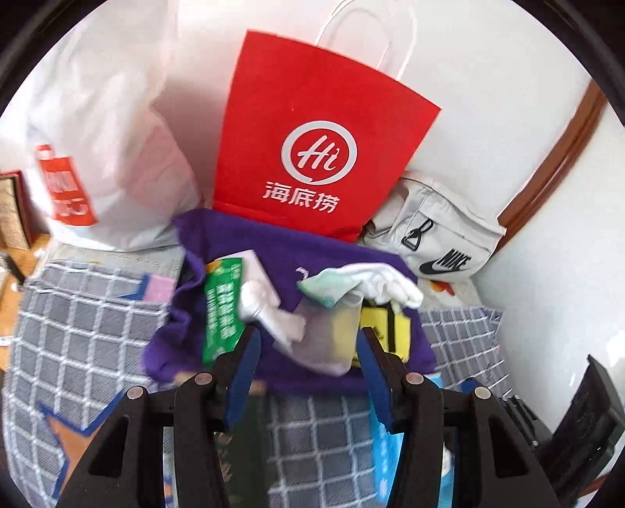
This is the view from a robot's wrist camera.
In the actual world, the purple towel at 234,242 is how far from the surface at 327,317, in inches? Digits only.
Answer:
6.2
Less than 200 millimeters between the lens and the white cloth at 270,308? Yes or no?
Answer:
No
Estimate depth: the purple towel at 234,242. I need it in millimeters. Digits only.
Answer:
315
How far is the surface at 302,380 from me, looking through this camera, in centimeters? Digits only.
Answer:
22.4
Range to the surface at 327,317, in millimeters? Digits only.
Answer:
284
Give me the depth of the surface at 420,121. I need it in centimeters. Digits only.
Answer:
21.4
